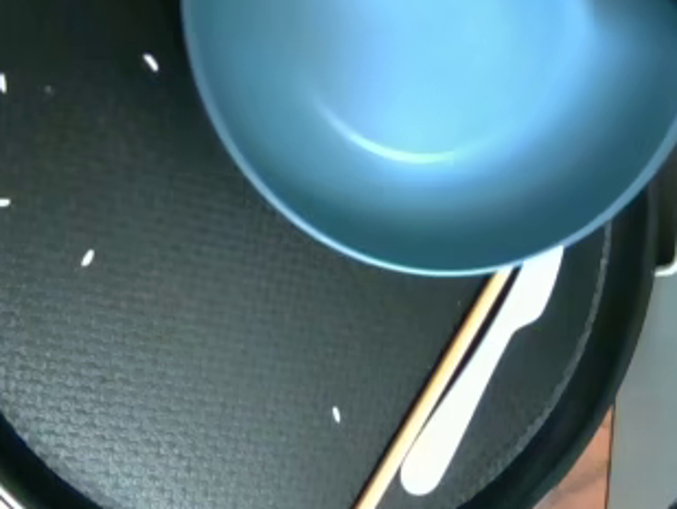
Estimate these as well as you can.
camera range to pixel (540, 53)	35 cm
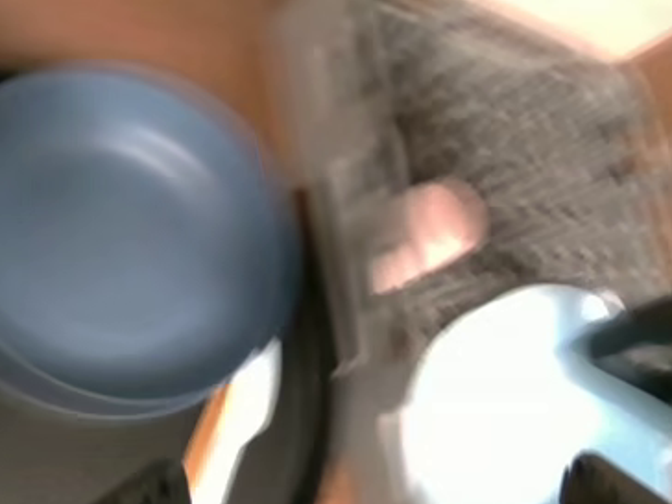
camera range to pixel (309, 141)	47 cm
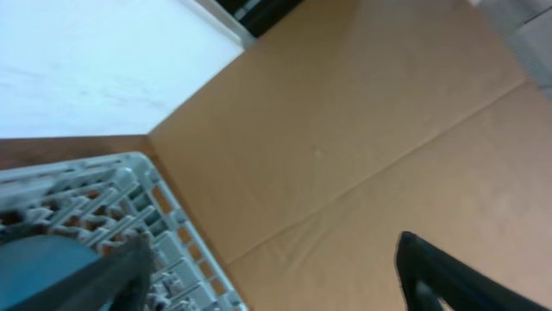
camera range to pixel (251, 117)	67 cm
